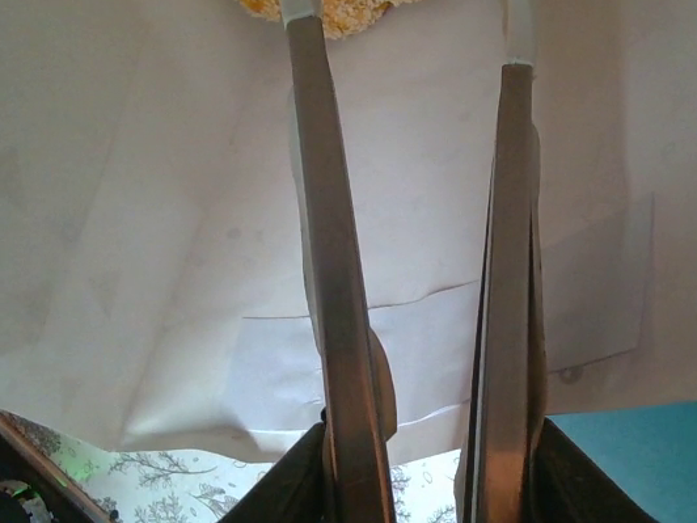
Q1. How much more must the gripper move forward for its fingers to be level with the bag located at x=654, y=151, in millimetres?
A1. 152 millimetres

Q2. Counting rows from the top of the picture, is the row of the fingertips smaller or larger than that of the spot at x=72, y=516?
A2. smaller

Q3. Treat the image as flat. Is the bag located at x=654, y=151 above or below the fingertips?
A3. above

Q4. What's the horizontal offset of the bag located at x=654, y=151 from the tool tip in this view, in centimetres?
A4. 10.0 centimetres right

